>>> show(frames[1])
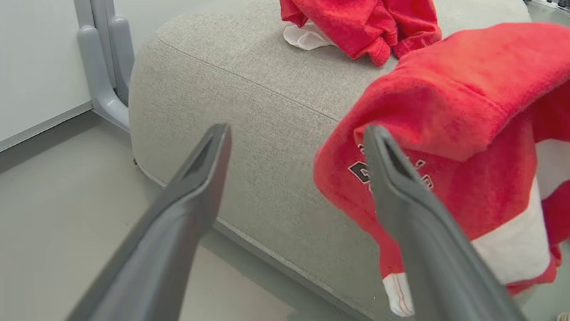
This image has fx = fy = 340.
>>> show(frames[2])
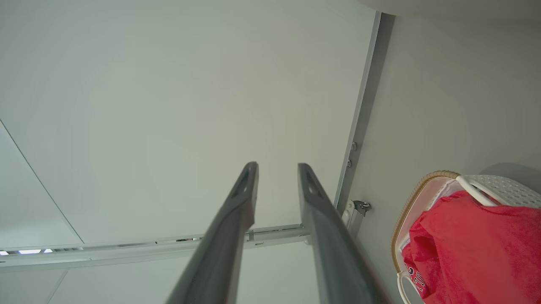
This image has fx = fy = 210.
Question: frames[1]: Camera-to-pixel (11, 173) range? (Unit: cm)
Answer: 61.5 cm.

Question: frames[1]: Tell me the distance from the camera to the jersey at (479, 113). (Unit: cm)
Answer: 12.9 cm.

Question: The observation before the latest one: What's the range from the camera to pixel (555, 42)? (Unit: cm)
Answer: 13.8 cm.

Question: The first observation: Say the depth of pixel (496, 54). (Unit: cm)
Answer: 14.0 cm.

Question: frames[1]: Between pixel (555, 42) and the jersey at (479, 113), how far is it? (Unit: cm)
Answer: 5.5 cm.

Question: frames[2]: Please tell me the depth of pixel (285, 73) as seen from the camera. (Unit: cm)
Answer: 65.3 cm.

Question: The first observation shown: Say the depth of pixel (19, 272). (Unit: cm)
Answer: 49.9 cm.

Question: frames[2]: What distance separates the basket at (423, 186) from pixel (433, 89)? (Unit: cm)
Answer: 28.2 cm.

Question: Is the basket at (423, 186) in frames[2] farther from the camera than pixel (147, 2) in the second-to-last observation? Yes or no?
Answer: No.

